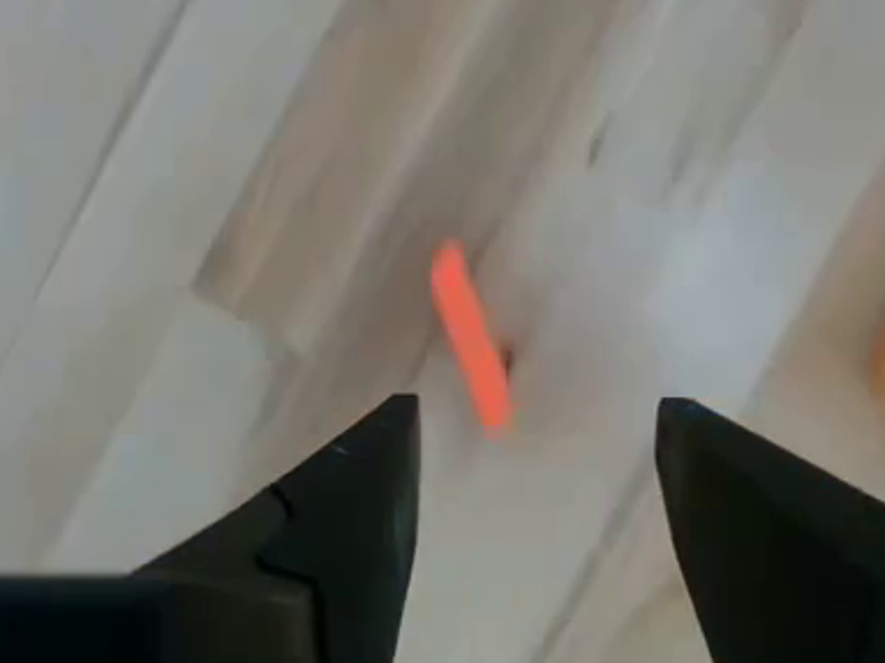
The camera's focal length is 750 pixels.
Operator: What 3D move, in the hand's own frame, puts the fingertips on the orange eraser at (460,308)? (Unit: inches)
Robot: 0.5 inches left; 1.2 inches down; 5.0 inches forward.
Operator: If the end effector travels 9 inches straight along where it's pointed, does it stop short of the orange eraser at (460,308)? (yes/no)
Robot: No.
